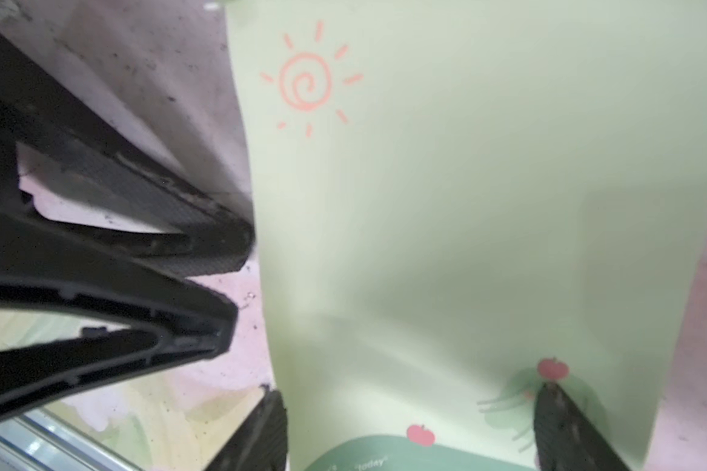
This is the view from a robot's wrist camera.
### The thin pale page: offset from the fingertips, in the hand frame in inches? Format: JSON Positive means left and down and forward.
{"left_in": -0.6, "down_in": -2.5, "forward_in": 0.3}

